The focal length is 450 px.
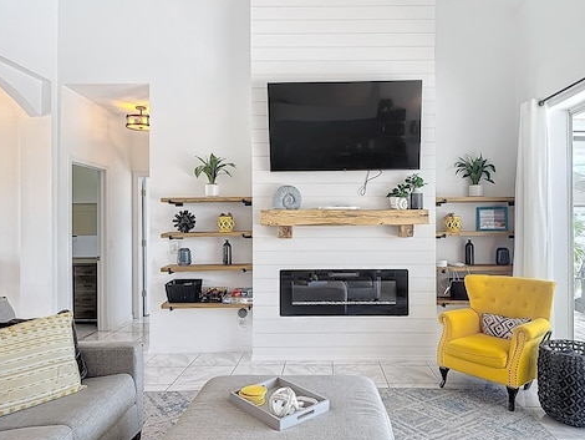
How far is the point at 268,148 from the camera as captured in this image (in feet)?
14.7

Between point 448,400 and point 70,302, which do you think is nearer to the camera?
point 448,400

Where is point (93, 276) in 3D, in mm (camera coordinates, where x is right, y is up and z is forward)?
(-2573, -731, 6110)

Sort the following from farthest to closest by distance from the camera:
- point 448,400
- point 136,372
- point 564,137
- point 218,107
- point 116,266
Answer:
point 116,266, point 218,107, point 564,137, point 448,400, point 136,372

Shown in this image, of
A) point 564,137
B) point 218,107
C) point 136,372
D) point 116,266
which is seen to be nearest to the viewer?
point 136,372

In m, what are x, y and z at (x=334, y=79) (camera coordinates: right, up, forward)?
(0.42, 1.38, 4.41)

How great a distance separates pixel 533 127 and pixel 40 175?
476 cm

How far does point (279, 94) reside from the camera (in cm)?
430

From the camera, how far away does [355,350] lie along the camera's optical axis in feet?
14.5

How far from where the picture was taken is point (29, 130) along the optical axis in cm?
474

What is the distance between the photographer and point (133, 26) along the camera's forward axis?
15.8 ft

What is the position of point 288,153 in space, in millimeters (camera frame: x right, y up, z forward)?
(-33, 634, 4343)

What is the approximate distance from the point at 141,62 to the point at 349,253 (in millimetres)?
2913

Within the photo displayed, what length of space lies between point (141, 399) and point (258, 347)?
1860mm

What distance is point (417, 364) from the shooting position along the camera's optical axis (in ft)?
13.7

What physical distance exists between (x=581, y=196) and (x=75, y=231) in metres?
6.09

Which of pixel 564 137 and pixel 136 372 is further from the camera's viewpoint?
pixel 564 137

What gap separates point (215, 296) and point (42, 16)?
10.6ft

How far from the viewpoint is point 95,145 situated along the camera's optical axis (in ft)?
18.1

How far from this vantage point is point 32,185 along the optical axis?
474 centimetres

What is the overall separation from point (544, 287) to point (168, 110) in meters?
3.91

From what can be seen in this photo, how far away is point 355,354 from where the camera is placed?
4.42 meters

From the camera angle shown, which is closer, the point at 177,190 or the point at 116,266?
the point at 177,190
